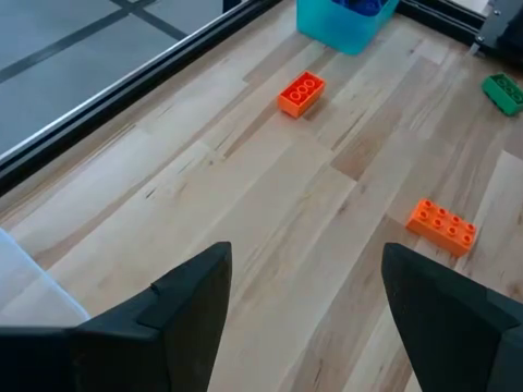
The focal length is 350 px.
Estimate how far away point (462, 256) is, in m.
0.365
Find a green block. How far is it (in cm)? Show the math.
Pixel: (510, 98)
Endpoints: (489, 77), (522, 110)
Size in the image = sqrt((522 - 489)^2 + (110 - 77)^2) = 47 px
Physical size: about 6.5 cm
Distance = focal length * physical size / size in the image = 350 * 6.5 / 47 = 48.4 cm
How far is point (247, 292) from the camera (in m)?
0.318
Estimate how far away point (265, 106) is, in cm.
44.5
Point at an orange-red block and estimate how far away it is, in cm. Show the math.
Pixel: (435, 223)
Endpoints: (413, 212), (471, 244)
Size in the image = sqrt((471 - 413)^2 + (244 - 212)^2) = 66 px
Physical size: about 6.3 cm
Distance = focal length * physical size / size in the image = 350 * 6.3 / 66 = 33.4 cm
